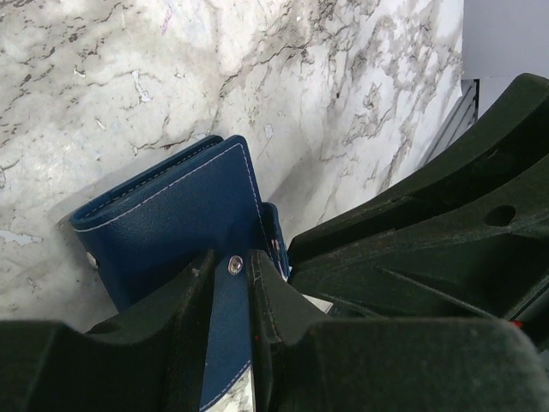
[INFO] camera-to-strap near <232, 326> distance: 16 cm.
[INFO] distant one of the surface at <363, 225>, the surface at <435, 142>: The surface at <435, 142>.
[INFO] direct distance the strap near <232, 326>–the surface at <363, 225>: 7 cm.
[INFO] the surface at <174, 27> camera distance: 14 cm.
[INFO] distance from camera to the surface at <472, 97>: 58 cm.
[INFO] distance camera to the surface at <353, 66>: 26 cm.
